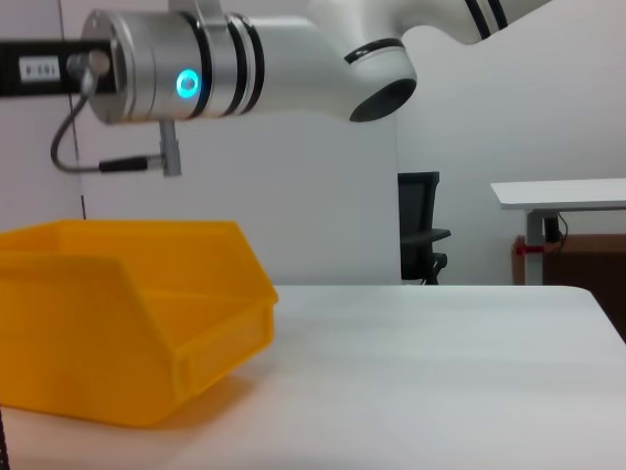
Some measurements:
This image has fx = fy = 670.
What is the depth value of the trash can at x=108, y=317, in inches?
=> About 16.7 in
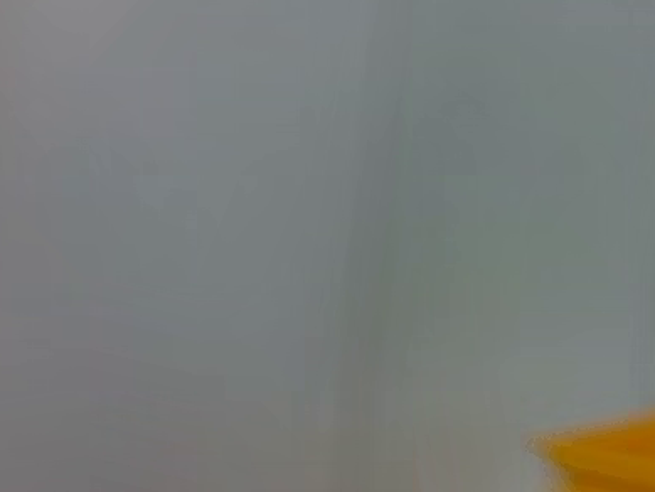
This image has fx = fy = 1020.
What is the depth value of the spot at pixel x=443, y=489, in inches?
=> About 26.5 in
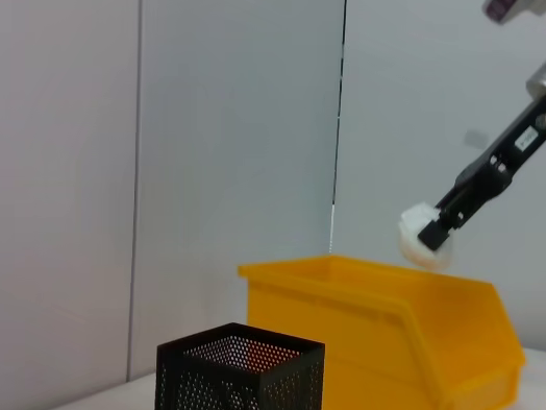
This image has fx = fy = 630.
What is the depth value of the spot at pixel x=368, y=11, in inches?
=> About 35.5 in
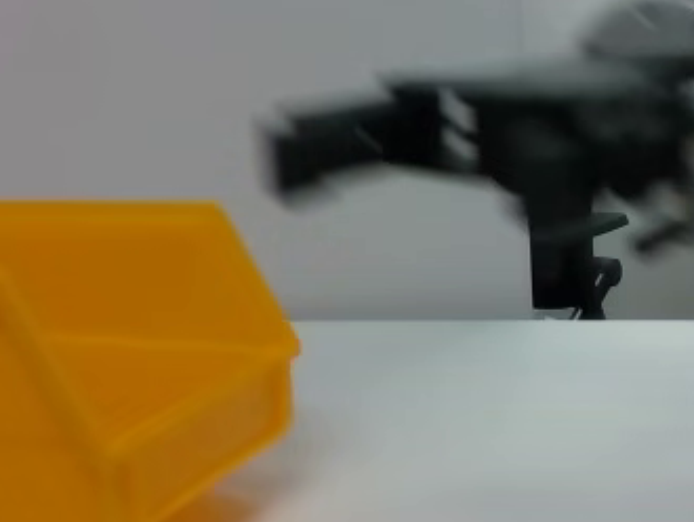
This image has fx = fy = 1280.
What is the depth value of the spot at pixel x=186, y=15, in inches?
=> About 32.2 in
